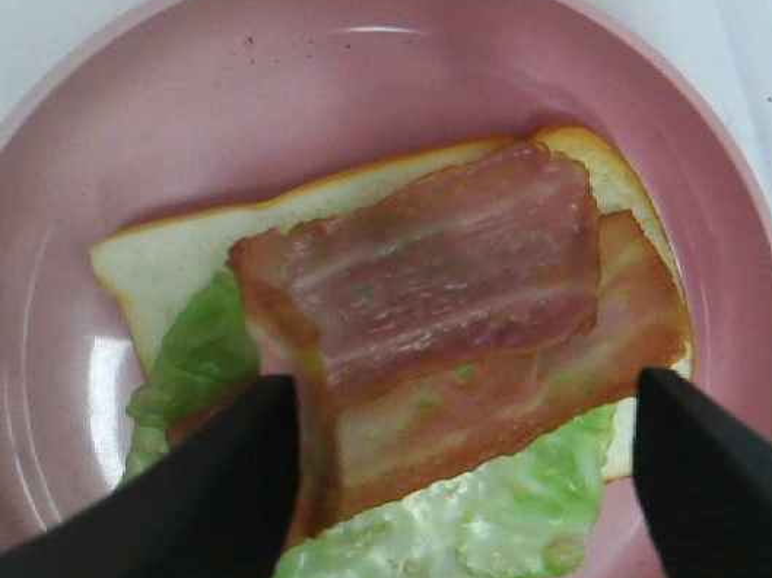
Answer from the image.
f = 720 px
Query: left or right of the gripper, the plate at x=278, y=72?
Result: Left
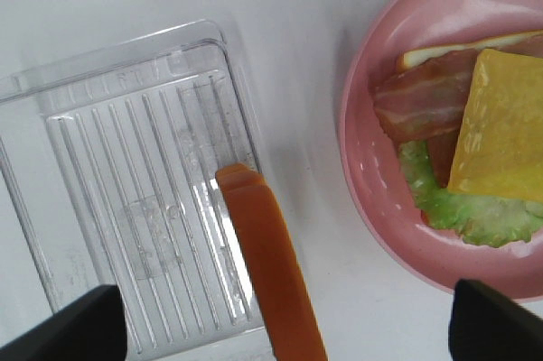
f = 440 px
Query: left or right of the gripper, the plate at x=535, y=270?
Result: Right
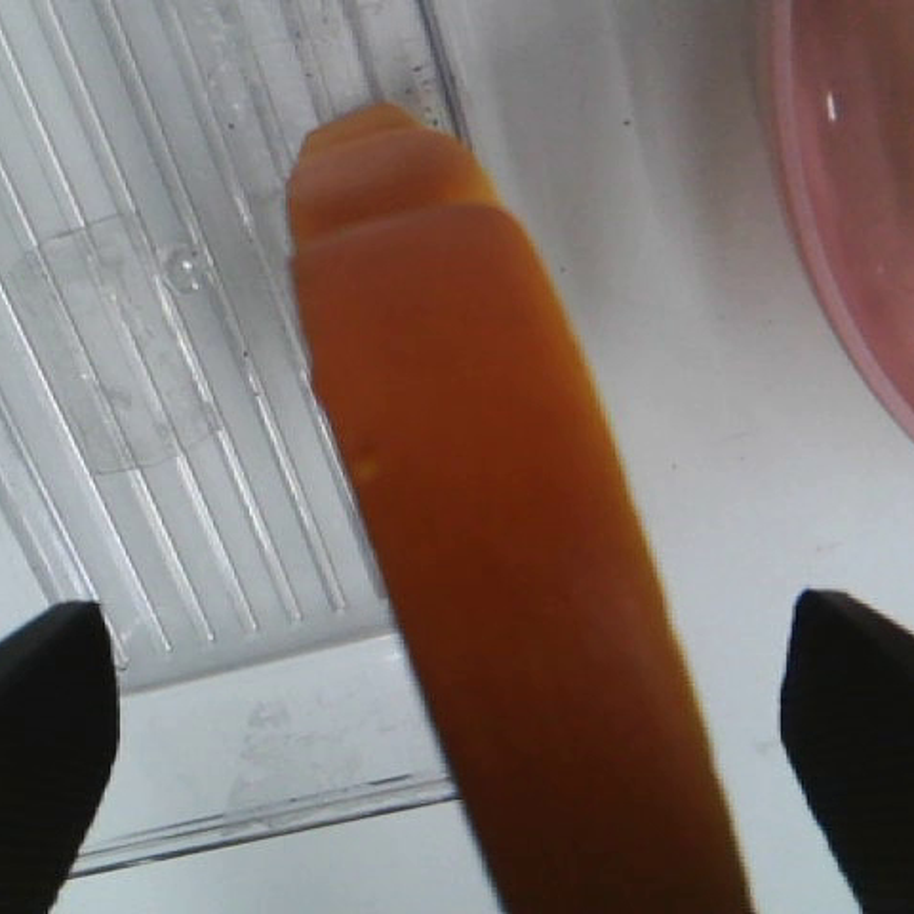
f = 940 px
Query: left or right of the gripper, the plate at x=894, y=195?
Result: Right
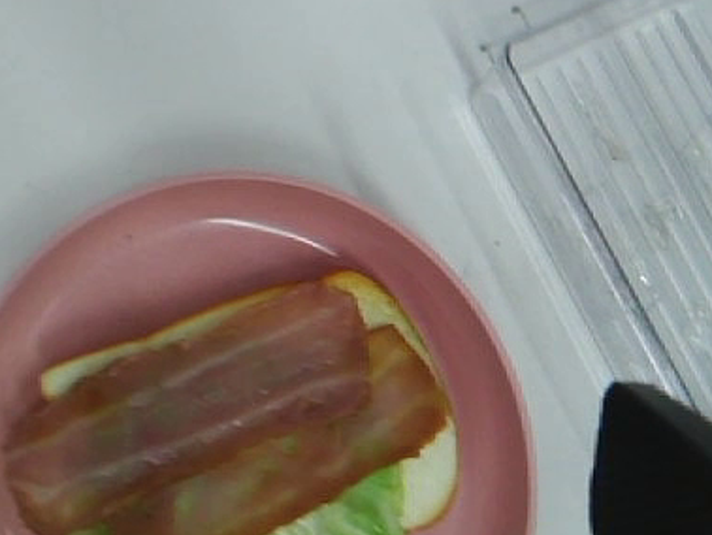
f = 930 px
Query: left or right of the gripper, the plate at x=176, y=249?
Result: Left
